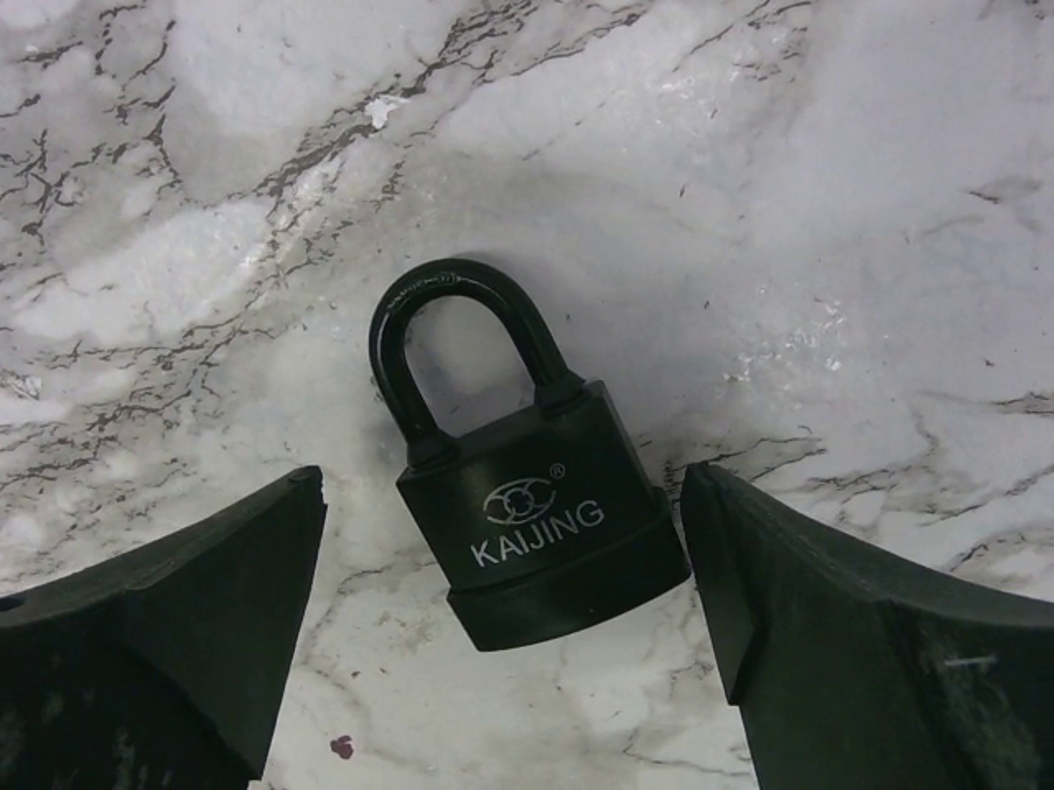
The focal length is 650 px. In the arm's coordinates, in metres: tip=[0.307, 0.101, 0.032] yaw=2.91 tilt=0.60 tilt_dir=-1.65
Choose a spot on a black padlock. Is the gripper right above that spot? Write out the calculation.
Black padlock: at (544, 527)
Going straight down, the gripper lands at: (506, 484)
Gap right in the picture ≈ 0.009 m
Gap up in the picture ≈ -0.008 m
Picture right, in the arm's axes = (cos(yaw), sin(yaw)) = (cos(2.91), sin(2.91)) = (-0.973, 0.230)
Picture up, in the arm's axes = (-sin(yaw), cos(yaw)) = (-0.230, -0.973)
Move = gap right · picture right + gap up · picture up = 0.009 · (-0.973, 0.230) + (-0.008) · (-0.230, -0.973) = (-0.007, 0.010) m
New position = tip + move = (0.307, 0.101) + (-0.007, 0.010) = (0.300, 0.111) m
Length of the move = √((-0.007)² + 0.010²) = 0.012 m
Lined up (within 0.02 m)? 0.012 < 0.02, so yes
